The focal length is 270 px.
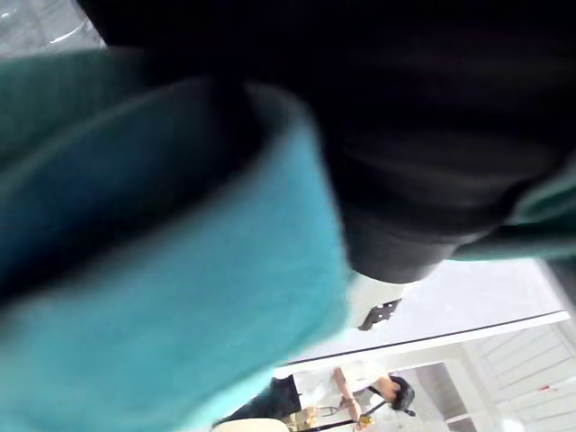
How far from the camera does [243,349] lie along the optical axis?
71 millimetres

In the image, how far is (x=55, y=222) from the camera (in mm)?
65

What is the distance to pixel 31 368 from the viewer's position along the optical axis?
6.4 cm

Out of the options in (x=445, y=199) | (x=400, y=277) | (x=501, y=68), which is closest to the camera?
(x=501, y=68)

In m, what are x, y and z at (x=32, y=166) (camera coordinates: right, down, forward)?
(-0.067, -0.015, 0.070)

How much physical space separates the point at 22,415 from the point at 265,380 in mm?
63

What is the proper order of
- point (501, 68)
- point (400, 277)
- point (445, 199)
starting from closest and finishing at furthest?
point (501, 68)
point (445, 199)
point (400, 277)

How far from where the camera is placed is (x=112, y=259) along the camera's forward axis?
2.39 inches

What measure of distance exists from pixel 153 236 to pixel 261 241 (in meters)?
0.03

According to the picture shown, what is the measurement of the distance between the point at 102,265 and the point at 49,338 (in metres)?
0.02

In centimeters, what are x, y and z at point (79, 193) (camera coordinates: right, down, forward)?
(-5.6, -0.8, 7.1)

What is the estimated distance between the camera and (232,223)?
6.4 cm

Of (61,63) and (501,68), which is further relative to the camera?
(61,63)

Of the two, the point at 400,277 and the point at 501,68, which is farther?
the point at 400,277

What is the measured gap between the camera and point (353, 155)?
0.07 metres

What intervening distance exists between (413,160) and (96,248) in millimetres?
77

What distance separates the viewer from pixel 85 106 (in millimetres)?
81

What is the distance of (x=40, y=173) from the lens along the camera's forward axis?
0.07 m

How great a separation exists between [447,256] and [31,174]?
124mm

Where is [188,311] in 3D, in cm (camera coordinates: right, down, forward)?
(-2.7, 2.2, 6.9)

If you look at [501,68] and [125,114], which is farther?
[125,114]

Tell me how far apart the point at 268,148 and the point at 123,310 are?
0.167 ft

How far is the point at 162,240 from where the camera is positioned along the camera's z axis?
0.06 m
